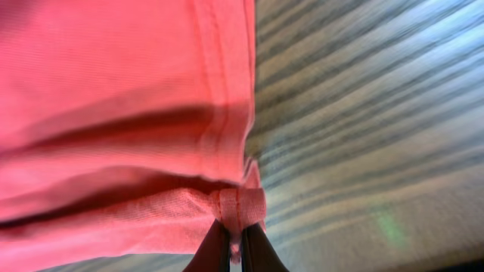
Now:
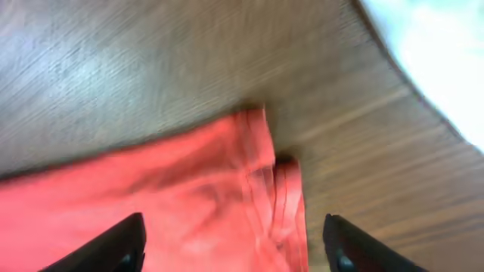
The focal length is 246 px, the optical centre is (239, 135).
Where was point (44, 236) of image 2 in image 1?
out of view
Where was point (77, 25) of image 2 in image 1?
out of view
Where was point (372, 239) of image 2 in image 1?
on the gripper
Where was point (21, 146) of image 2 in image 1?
out of view
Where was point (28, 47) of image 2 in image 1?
out of view
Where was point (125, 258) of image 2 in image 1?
on the gripper
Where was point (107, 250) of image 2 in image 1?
on the gripper
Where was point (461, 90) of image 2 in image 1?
out of view
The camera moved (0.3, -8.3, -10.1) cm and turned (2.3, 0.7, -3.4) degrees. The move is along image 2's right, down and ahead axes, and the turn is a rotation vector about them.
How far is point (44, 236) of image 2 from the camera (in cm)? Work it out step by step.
Same point in image 1: out of view, so can't triangulate
Depth ≈ 20.3 cm
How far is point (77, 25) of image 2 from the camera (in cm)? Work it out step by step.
Same point in image 1: out of view, so can't triangulate
Depth ≈ 11.6 cm
